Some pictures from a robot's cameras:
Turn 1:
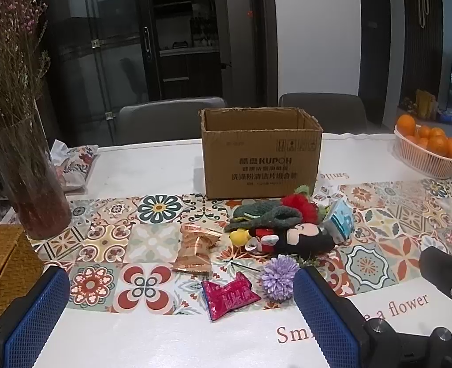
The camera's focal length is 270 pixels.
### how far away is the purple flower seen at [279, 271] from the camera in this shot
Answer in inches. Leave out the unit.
14.0

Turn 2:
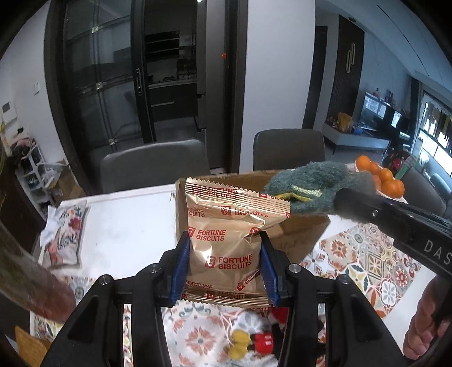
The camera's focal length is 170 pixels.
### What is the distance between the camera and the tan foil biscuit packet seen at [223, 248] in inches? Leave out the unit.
3.6

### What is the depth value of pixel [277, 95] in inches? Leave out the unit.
46.8

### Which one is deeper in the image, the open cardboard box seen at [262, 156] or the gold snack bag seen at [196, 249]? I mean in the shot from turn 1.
open cardboard box

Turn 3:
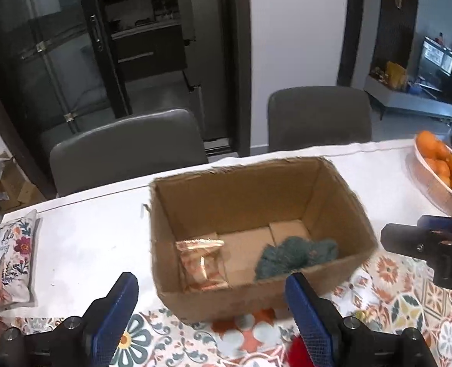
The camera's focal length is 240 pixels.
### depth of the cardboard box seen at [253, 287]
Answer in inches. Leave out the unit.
8.0

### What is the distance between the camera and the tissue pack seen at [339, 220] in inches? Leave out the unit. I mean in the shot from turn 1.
17.6

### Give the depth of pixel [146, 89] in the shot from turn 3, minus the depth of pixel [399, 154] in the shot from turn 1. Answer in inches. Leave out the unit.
78.2

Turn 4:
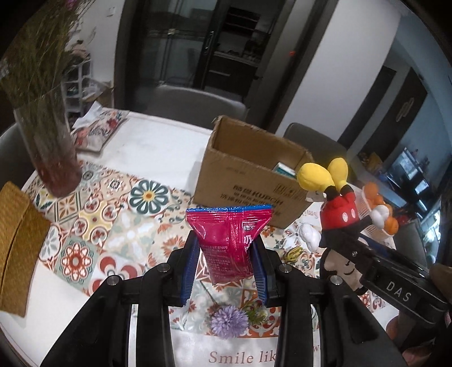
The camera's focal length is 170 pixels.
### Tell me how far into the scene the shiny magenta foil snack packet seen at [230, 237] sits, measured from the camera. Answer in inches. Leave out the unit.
4.1

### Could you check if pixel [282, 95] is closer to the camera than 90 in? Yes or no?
Yes

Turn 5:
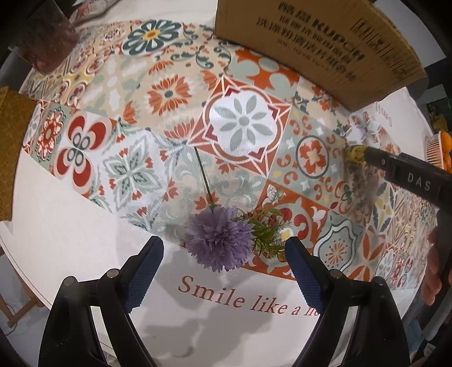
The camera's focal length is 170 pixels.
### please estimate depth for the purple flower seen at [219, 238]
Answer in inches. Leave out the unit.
5.0

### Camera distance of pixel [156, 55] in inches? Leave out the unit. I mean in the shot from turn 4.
42.3

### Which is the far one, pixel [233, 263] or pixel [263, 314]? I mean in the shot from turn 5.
pixel [263, 314]

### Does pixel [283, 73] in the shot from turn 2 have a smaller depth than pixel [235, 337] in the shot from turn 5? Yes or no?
No

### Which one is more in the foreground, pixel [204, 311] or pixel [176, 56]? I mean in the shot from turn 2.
pixel [204, 311]

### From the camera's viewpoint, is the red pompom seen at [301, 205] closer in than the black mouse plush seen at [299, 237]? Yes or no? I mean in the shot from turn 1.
No

